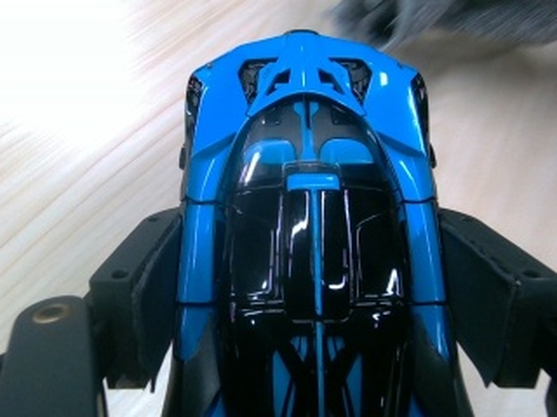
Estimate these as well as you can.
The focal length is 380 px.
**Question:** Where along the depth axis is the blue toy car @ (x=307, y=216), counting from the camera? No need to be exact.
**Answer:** 8 cm

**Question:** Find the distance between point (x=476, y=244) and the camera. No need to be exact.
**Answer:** 7 cm

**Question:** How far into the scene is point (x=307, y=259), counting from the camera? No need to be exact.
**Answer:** 8 cm

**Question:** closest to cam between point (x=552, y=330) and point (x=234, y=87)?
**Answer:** point (x=552, y=330)

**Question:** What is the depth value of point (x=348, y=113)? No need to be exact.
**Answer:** 9 cm

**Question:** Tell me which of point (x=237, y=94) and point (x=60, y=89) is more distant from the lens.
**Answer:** point (x=60, y=89)

